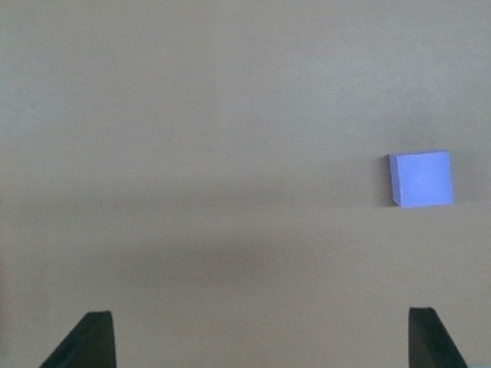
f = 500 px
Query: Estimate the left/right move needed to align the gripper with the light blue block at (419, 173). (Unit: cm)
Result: 16 to the right
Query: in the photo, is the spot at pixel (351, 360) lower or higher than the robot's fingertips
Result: lower
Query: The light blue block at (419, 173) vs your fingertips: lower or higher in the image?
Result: higher
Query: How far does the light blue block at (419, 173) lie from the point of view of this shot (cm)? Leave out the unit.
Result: 57
